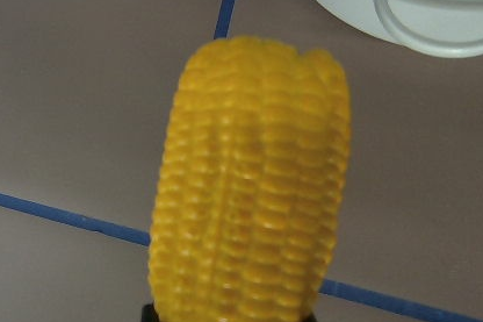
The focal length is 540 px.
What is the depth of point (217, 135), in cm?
13.8
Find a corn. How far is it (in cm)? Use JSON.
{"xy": [257, 148], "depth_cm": 13.4}
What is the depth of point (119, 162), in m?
0.415
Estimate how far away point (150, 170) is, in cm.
40.6
